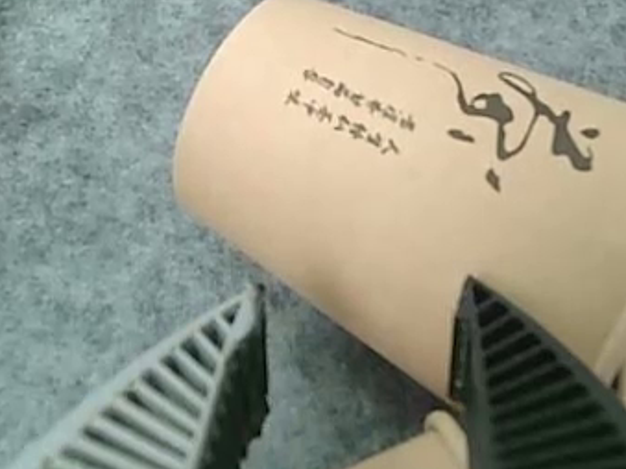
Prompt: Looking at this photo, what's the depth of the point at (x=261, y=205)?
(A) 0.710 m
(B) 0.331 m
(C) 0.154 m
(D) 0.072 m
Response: C

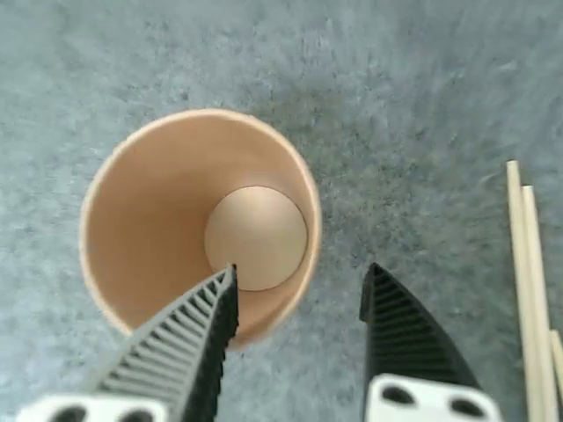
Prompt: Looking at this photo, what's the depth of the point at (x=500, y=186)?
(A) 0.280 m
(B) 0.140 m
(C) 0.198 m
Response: C

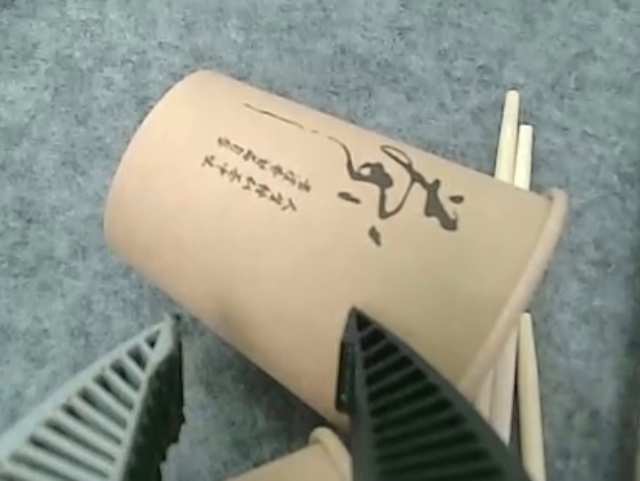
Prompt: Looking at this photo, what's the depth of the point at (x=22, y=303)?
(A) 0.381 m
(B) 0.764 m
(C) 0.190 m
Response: C

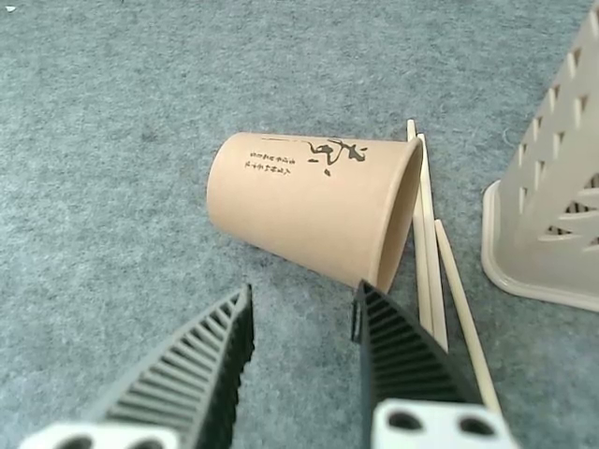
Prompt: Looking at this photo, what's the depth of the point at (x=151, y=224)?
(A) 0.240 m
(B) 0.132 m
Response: A

